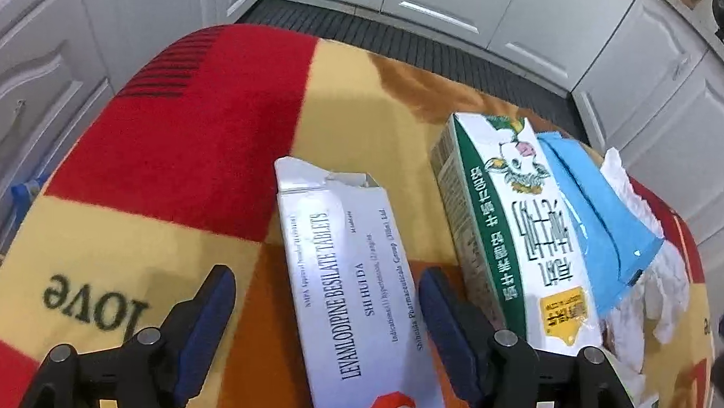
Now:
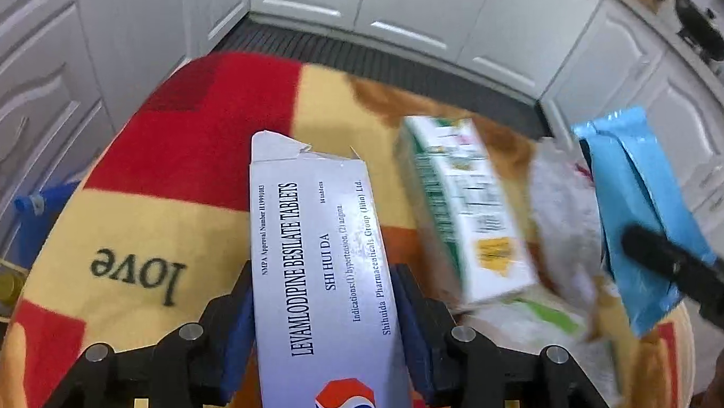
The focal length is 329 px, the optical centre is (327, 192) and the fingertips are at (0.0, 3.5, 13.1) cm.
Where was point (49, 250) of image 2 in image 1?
[7, 270]
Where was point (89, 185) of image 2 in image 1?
[51, 192]
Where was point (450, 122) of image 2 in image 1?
[506, 122]
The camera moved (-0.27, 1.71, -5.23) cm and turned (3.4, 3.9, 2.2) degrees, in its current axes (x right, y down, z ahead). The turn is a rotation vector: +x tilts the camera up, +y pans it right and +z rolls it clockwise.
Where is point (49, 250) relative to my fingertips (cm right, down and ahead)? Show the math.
Same point in image 1: (7, 270)
Lens distortion: too large to triangulate
Depth by eye ≈ 14.1 cm
Right of the camera ≈ -16.6 cm
Down from the camera ≈ 3.4 cm
Offset = (right, down, depth) - fingertips = (-16.6, 3.4, 14.1) - (0.0, 3.5, 13.1) = (-16.6, -0.1, 1.0) cm
If I closed now, would that point be between the fingertips? no
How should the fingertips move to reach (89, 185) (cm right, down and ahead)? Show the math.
Same point in image 1: (51, 192)
Lens distortion: too large to triangulate
Depth by eye ≈ 17.1 cm
Right of the camera ≈ -15.3 cm
Down from the camera ≈ -0.5 cm
Offset = (right, down, depth) - fingertips = (-15.3, -0.5, 17.1) - (0.0, 3.5, 13.1) = (-15.3, -4.0, 4.0) cm
If I closed now, would that point be between the fingertips? no
